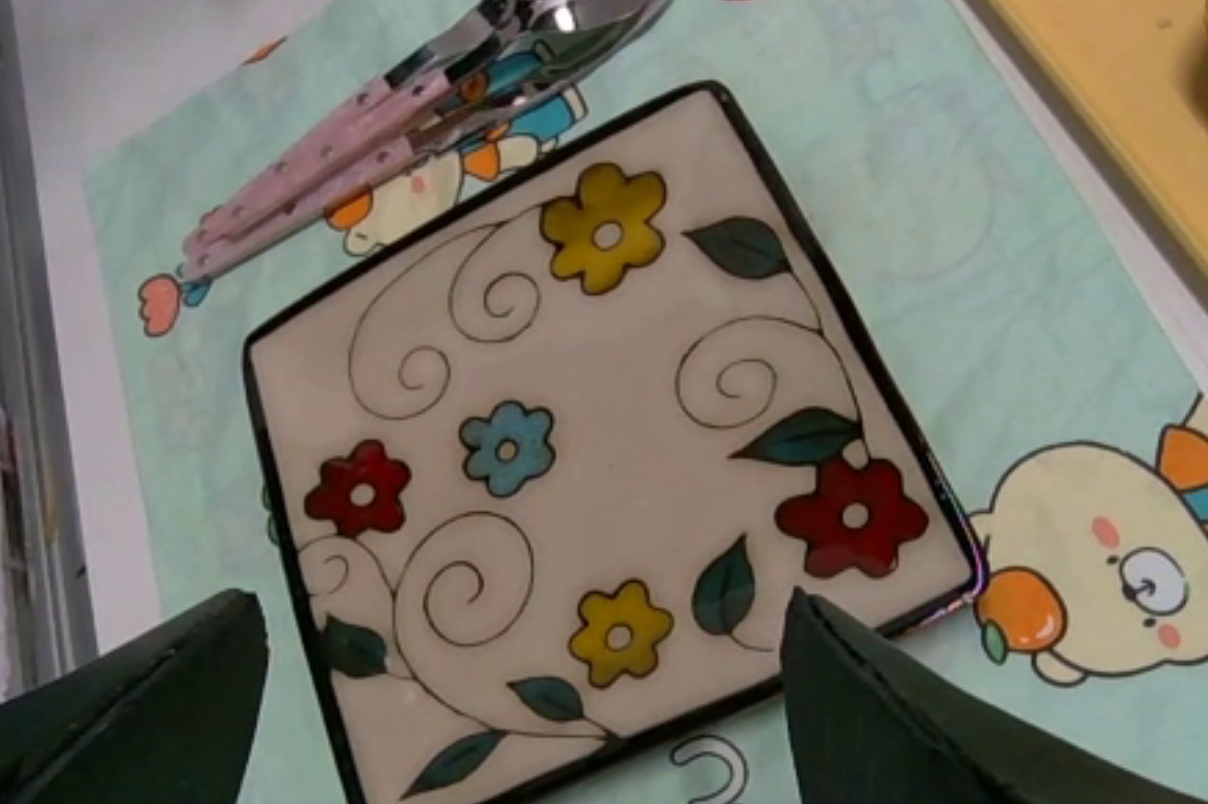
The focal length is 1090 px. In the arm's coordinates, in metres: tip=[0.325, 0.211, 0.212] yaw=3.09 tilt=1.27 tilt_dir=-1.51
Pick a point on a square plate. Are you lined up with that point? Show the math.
Square plate: at (595, 457)
Where the gripper would land if lowered vertically: (769, 778)
Offset right in the picture ≈ -0.052 m
Offset up in the picture ≈ 0.106 m
Picture right, in the arm's axes = (cos(yaw), sin(yaw)) = (cos(3.09), sin(3.09)) = (-0.999, 0.052)
Picture up, in the arm's axes = (-sin(yaw), cos(yaw)) = (-0.052, -0.999)
Move = offset right · picture right + offset up · picture up = -0.052 · (-0.999, 0.052) + 0.106 · (-0.052, -0.999) = (0.046, -0.109) m
Goal = tip + move = (0.325, 0.211) + (0.046, -0.109) = (0.371, 0.102) m
Length of the move = √(0.046² + (-0.109)²) = 0.118 m
Lined up (within 0.02 m)? 0.118 ≥ 0.02, so no
